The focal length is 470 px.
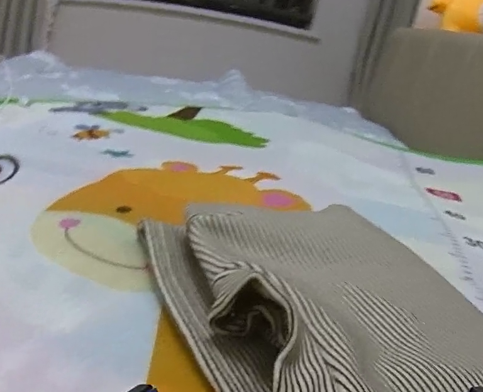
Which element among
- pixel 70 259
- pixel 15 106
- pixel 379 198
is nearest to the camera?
pixel 70 259

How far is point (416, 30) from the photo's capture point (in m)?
1.27

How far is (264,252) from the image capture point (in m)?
0.29

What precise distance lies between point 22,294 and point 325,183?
412 mm

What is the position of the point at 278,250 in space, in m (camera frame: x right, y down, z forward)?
(0.023, 0.034, 0.291)

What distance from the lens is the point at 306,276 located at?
26.5 centimetres

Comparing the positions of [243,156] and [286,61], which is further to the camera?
[286,61]

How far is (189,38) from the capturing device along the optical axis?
2.16 metres

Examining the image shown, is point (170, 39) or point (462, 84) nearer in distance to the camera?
point (462, 84)

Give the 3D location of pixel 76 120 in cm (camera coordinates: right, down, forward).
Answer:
(-24.8, -11.9, 67.0)

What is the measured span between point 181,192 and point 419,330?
0.27m

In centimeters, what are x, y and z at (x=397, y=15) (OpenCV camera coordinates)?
(70.1, -88.9, 204.4)

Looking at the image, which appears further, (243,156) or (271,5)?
(271,5)

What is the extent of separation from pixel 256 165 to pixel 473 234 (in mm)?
288

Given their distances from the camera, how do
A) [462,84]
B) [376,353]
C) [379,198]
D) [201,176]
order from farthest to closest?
[462,84] → [379,198] → [201,176] → [376,353]

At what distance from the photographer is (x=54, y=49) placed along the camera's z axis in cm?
208.5

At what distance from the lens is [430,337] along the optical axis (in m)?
0.23

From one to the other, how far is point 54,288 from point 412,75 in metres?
1.18

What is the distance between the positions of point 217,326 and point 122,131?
1.549 ft

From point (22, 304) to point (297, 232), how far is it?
184 mm

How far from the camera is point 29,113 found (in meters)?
0.70

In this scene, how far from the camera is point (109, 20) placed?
2087mm

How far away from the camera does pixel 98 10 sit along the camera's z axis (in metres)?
2.06
